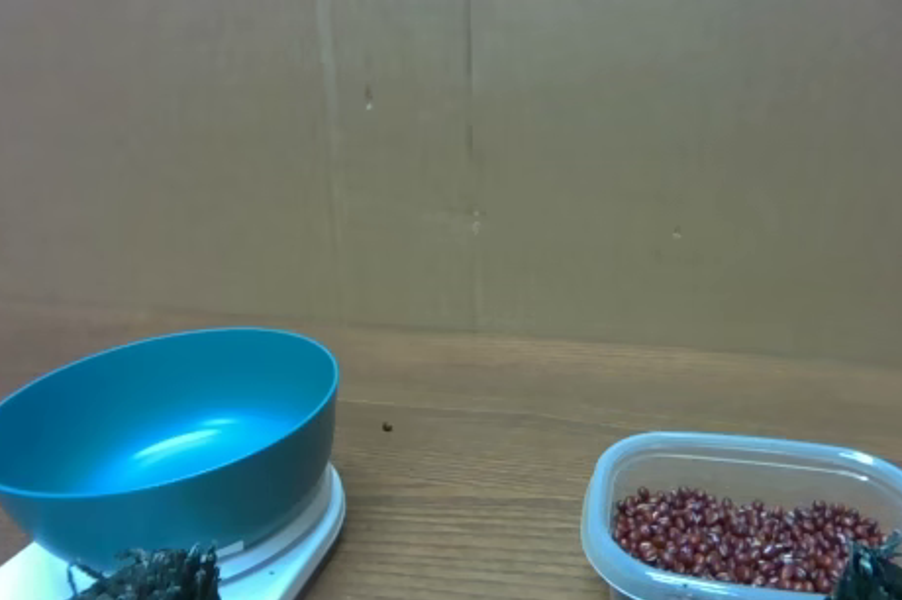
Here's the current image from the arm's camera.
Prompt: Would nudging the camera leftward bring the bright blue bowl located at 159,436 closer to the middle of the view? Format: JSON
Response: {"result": "yes"}

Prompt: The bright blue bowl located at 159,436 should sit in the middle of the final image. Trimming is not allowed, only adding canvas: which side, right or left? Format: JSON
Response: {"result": "left"}

